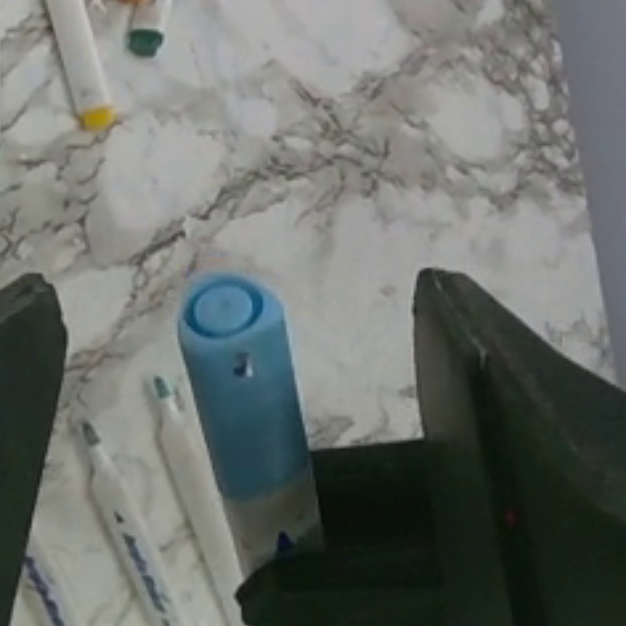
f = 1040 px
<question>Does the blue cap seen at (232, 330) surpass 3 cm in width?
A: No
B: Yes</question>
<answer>A</answer>
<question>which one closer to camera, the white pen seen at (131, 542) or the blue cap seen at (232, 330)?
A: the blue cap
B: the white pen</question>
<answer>A</answer>
